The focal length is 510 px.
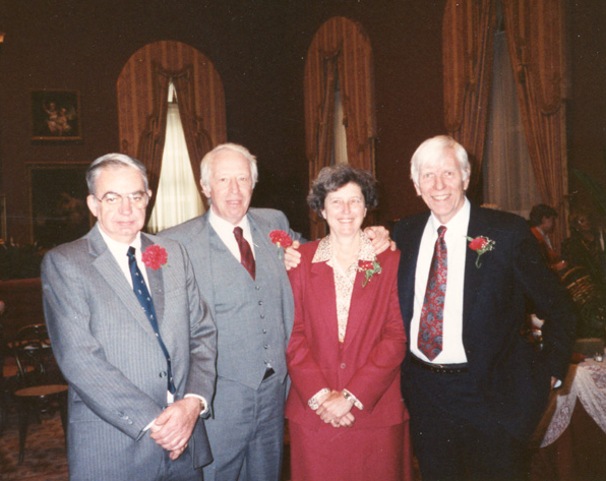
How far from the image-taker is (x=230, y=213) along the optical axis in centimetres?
233

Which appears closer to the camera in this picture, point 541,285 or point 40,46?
point 541,285

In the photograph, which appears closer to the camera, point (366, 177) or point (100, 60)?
point (366, 177)

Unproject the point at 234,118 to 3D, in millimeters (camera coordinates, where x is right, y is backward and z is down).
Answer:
(-1244, -9291, -2213)

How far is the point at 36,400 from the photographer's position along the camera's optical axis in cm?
379

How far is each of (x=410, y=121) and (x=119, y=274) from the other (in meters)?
5.92

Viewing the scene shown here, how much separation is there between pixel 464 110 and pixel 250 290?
4850 mm

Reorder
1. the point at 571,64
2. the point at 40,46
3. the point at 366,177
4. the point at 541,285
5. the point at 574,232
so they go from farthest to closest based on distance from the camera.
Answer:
the point at 40,46 → the point at 571,64 → the point at 574,232 → the point at 366,177 → the point at 541,285

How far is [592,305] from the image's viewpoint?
2.77 meters

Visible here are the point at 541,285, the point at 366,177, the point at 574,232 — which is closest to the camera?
the point at 541,285

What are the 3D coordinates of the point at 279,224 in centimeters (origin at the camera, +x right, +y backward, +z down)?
(-12, -266, -8)

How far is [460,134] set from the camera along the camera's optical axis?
6.27 metres

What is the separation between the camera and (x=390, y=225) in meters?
7.03

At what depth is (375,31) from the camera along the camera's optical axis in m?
7.46

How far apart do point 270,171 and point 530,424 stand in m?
7.98

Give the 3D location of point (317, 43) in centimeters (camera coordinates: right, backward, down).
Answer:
(25, -852, -328)

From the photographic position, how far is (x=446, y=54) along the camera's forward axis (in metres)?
6.37

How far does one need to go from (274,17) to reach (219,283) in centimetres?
840

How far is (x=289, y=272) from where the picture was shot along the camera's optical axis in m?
2.30

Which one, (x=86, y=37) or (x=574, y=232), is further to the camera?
(x=86, y=37)

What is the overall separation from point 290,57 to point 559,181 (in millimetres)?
5670

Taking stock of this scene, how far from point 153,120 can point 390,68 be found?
4.07 metres

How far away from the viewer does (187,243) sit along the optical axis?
2.28m
